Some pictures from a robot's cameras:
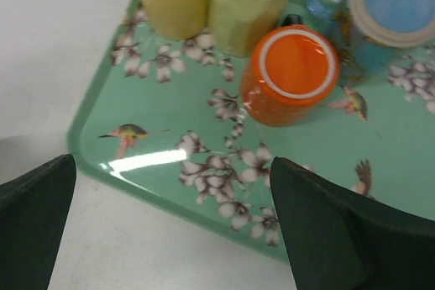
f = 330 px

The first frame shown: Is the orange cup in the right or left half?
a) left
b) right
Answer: b
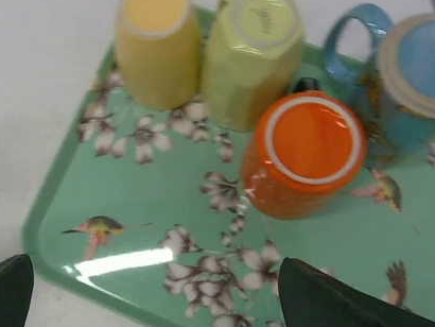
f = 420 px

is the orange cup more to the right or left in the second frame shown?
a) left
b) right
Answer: b
